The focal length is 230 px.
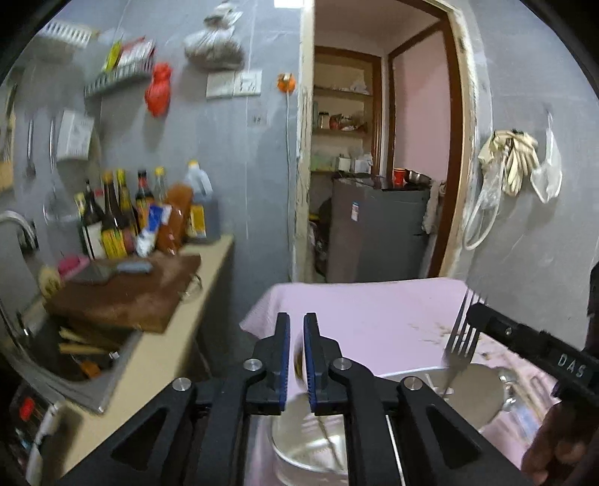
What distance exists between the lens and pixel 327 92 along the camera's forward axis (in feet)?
5.335

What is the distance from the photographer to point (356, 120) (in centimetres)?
175.1

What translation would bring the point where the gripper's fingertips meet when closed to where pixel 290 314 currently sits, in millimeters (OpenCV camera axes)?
(-8, 55, 253)

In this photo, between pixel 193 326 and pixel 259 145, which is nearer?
pixel 193 326

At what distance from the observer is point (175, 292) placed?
0.381m

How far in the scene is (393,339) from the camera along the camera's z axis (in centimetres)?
33.9

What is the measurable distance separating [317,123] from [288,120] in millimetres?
1351

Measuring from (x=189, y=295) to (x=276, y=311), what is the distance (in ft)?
0.577

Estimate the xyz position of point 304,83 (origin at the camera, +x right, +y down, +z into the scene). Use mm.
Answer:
(28, -556, 563)

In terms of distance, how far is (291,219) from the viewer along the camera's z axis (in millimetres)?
751

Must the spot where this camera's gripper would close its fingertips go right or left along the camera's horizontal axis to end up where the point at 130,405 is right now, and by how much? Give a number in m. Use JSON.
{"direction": "left", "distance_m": 0.205}

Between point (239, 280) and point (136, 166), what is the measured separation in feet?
1.847

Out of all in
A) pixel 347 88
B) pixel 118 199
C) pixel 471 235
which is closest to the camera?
pixel 118 199

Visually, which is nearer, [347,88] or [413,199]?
[413,199]

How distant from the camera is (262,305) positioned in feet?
1.474

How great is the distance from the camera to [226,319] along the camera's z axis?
0.879 meters

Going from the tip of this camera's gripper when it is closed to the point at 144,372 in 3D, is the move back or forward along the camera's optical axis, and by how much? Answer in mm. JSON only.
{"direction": "forward", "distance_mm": 110}

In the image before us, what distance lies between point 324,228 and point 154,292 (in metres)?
1.532

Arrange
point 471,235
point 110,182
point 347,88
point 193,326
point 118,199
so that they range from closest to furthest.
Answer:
point 193,326, point 110,182, point 118,199, point 471,235, point 347,88

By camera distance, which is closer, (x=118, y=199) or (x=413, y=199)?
(x=118, y=199)

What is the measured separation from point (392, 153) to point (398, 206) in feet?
2.707

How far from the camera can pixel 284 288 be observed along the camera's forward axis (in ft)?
1.446

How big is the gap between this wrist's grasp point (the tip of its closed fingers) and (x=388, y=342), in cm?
26.9

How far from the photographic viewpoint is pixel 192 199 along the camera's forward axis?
1.935 ft

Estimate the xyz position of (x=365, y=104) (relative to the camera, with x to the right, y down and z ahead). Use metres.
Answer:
(0.646, -1.456, 1.709)

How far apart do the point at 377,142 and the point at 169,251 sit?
6.077 ft

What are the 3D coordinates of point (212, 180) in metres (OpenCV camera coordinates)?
(-0.261, -0.253, 0.659)
